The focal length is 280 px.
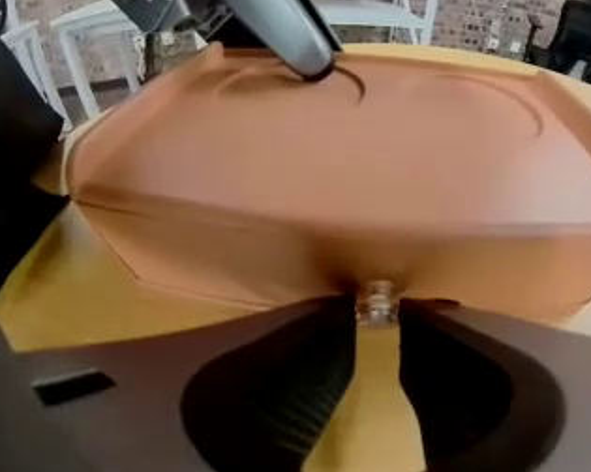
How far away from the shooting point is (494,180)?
82 mm

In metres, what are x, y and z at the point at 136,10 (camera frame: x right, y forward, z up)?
(-0.122, 0.153, 0.143)

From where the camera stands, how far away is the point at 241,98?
132 millimetres

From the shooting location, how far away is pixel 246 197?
92 millimetres

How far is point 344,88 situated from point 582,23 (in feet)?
5.750

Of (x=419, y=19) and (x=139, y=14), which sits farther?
(x=419, y=19)

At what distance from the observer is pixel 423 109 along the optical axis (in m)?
0.112

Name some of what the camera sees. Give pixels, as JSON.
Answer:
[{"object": "small clear stud", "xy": [376, 300]}]

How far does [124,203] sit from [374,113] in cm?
10.4

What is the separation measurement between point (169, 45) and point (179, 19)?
2170 mm

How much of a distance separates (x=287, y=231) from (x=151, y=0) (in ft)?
0.618

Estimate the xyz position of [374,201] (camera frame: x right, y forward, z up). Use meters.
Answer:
(0.024, 0.084, 0.010)

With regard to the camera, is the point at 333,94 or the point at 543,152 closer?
the point at 543,152

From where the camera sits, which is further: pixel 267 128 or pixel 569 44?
pixel 569 44

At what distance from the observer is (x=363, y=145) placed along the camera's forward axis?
0.330 ft

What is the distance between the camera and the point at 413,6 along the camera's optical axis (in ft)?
4.659

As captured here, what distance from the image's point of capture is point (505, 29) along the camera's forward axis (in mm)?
1383

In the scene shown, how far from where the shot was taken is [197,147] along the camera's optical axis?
0.366ft
